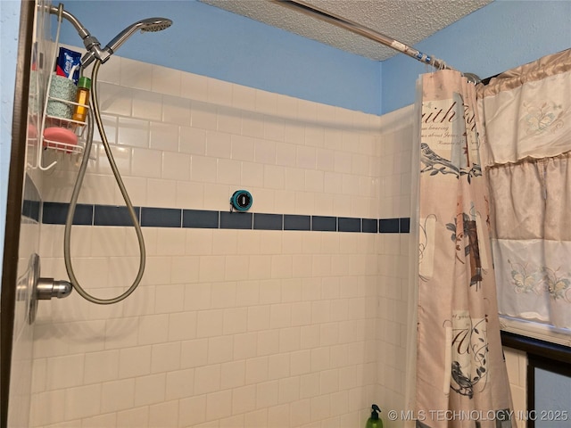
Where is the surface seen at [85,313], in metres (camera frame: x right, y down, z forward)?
(-0.72, 0.36, 1.24)

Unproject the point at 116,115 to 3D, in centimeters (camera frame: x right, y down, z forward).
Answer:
(-64, -37, 130)

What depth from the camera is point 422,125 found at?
1.22 meters

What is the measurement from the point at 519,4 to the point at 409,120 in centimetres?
61

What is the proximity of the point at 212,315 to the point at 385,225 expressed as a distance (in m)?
1.01

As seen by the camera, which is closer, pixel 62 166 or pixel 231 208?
pixel 62 166

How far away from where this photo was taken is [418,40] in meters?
1.76

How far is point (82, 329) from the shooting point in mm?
1235

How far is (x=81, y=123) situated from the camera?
1.00 m

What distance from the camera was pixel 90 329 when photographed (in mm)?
1247

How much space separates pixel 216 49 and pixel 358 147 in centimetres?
86

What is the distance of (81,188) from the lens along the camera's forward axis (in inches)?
49.3

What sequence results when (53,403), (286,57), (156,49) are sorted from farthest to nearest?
(286,57) > (156,49) > (53,403)

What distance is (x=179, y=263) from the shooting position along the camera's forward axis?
4.57 feet

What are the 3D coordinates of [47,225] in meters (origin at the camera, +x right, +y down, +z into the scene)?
(-0.81, 0.04, 1.18)

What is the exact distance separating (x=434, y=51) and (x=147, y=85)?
1.35m

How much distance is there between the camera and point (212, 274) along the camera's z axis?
1454 millimetres

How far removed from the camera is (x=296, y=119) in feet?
5.55

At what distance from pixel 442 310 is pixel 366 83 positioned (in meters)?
1.33

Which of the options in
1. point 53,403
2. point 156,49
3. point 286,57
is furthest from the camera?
point 286,57

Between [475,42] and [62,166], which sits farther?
[475,42]

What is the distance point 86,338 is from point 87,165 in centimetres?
62
